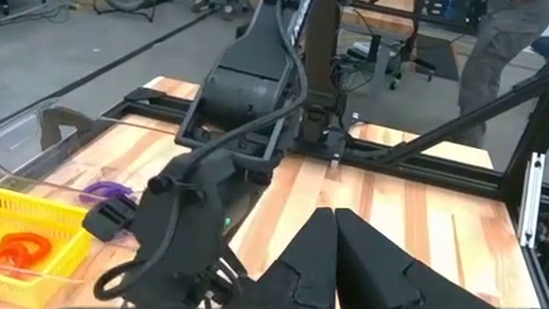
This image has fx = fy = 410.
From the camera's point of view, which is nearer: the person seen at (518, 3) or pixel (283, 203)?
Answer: pixel (283, 203)
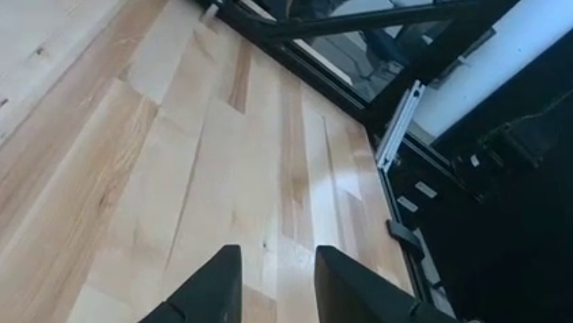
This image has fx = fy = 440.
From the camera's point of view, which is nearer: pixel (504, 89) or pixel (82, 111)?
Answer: pixel (82, 111)
